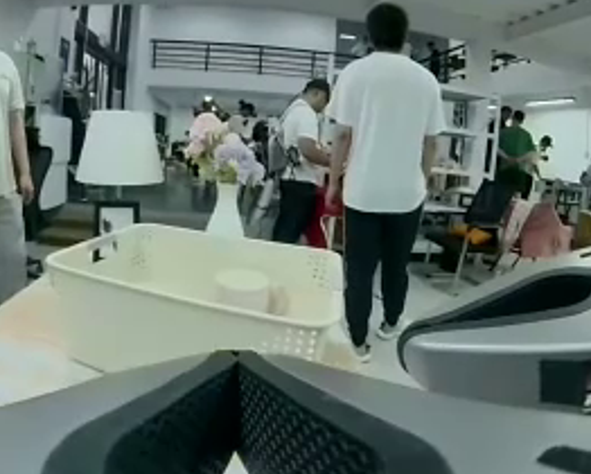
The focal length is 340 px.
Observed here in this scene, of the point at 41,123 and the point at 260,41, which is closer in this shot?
the point at 41,123

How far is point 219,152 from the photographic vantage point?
75.2cm

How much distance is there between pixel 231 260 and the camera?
0.57 meters

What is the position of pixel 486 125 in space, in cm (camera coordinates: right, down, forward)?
(215.4, -116.5, 352.9)

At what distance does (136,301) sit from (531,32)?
4.75 m

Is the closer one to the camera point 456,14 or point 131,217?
point 131,217

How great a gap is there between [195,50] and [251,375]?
520.5cm

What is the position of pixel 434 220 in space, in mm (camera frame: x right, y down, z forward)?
(1497, -157, 3662)

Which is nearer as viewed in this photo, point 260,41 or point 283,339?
point 283,339

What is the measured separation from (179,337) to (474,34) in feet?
15.30

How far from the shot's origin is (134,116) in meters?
0.68

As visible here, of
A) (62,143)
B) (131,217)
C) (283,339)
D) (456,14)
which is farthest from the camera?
(456,14)

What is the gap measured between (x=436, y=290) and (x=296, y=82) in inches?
133.83

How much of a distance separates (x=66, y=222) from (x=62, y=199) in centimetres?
33.7

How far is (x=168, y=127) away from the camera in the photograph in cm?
466.9

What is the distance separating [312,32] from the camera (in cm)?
462.7

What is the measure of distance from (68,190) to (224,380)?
4286mm

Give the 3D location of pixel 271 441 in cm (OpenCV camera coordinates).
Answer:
(-0.5, 5.7, 9.0)

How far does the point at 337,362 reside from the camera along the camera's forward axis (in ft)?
1.68

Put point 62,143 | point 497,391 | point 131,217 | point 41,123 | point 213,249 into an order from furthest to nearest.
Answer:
point 62,143, point 41,123, point 131,217, point 213,249, point 497,391

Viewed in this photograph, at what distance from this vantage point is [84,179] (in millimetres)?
662

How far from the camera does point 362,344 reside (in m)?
2.09

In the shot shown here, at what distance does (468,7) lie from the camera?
321.3 centimetres
